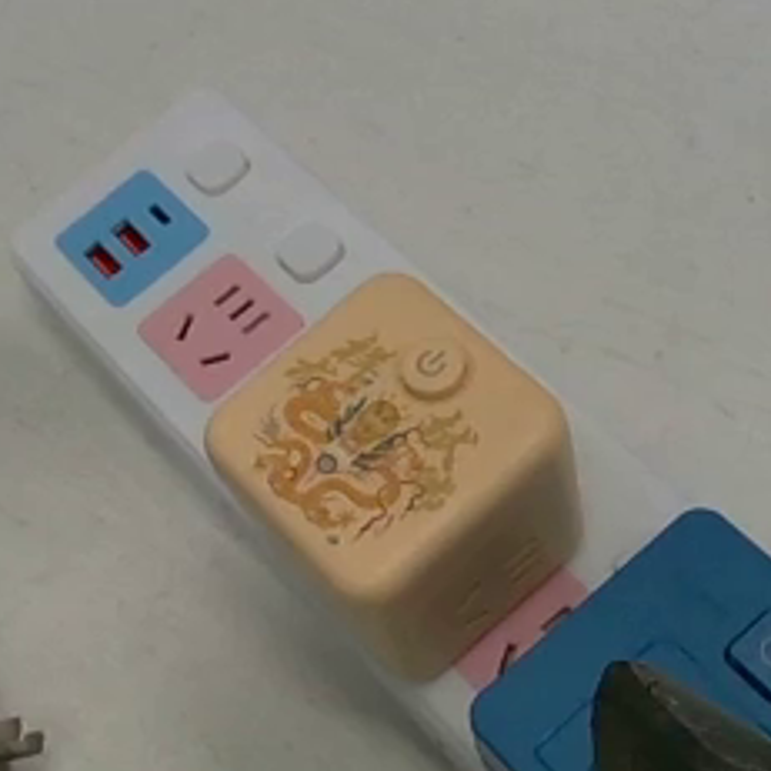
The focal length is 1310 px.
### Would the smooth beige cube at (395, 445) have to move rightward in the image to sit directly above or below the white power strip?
no

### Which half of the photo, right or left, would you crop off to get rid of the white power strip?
left

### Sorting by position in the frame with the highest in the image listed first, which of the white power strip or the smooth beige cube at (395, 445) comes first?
the white power strip

